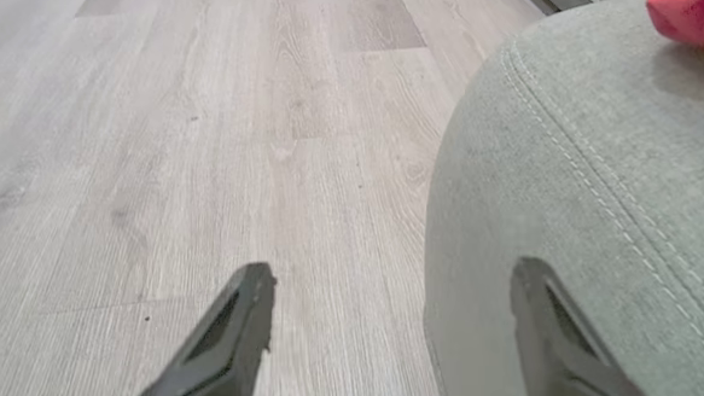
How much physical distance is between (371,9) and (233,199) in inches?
28.89

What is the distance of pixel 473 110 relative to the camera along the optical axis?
335 mm

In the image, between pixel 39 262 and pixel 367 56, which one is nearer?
pixel 39 262

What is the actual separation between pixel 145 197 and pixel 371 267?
13.25 inches

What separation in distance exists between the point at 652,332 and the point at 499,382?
10.6 cm

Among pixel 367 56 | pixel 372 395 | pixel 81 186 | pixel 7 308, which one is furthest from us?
pixel 367 56

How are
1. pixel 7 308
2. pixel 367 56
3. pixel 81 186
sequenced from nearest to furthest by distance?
pixel 7 308 → pixel 81 186 → pixel 367 56

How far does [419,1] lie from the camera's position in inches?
54.21

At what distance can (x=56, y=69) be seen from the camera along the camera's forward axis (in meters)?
1.171

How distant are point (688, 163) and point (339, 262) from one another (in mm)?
519

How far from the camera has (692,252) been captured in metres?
0.182

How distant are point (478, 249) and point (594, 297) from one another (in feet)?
0.319

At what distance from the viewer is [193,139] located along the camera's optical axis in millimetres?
941

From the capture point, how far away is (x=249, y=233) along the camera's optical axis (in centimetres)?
75.0

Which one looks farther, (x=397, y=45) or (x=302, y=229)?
(x=397, y=45)

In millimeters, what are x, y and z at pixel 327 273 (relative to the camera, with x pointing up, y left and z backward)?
(-86, 26, -683)

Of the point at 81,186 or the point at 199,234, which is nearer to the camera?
the point at 199,234

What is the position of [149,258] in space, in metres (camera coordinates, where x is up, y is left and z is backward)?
(-0.072, 0.237, -0.724)

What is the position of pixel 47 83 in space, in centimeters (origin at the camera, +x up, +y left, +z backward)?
(20.9, 55.6, -112.8)

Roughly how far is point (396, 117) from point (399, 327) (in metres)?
0.431

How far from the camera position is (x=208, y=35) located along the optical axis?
127.4 cm

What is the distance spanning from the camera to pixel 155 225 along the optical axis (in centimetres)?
77.4

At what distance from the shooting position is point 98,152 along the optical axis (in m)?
0.925
